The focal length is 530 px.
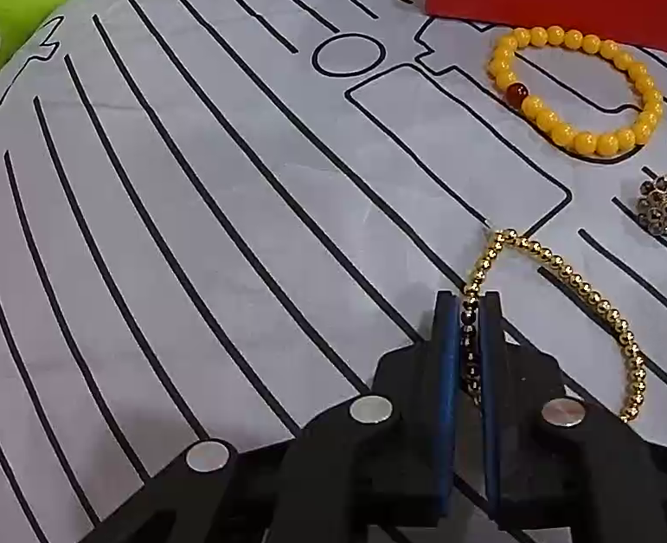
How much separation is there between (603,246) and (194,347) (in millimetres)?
113

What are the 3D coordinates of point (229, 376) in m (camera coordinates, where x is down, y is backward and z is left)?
(0.026, -0.127, 0.026)

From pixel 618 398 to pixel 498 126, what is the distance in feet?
0.301

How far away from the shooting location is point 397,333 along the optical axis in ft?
0.424

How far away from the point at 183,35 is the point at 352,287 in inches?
4.97

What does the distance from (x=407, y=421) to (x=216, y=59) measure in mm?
149

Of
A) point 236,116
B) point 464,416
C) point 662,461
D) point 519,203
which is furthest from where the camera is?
point 236,116

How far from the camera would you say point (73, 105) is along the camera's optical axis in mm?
175

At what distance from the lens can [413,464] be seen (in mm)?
77

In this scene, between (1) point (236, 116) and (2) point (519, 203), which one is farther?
(1) point (236, 116)

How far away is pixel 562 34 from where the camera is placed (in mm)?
172

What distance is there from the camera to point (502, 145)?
15.4 cm

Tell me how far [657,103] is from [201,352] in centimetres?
16.3

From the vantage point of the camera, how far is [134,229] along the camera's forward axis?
14.8 cm

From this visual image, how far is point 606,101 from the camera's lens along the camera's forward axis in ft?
0.525

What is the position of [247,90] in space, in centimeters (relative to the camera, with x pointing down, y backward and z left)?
(-5.9, -17.2, 3.1)

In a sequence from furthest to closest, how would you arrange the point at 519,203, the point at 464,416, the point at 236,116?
the point at 236,116, the point at 519,203, the point at 464,416

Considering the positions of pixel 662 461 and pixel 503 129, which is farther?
pixel 503 129

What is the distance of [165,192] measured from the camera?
153 mm

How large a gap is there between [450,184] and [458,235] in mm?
17

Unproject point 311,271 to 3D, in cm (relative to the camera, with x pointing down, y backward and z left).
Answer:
(0.0, -13.9, 0.6)

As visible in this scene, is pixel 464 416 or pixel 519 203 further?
pixel 519 203

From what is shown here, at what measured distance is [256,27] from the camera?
0.189 m
